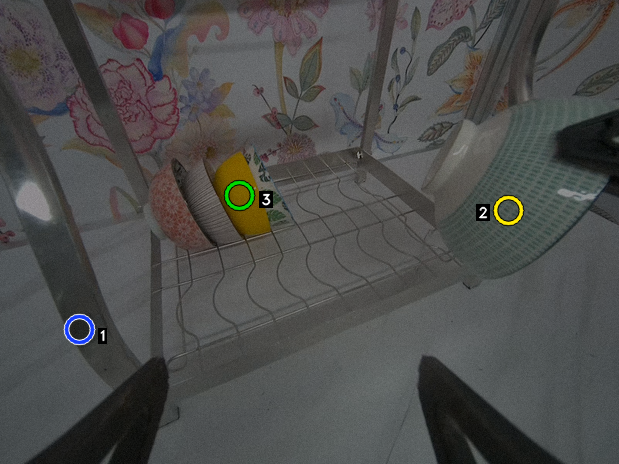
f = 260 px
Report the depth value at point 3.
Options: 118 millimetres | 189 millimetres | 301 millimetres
301 millimetres
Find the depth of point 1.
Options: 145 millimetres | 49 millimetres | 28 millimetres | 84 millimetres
145 millimetres
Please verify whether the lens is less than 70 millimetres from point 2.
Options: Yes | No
No
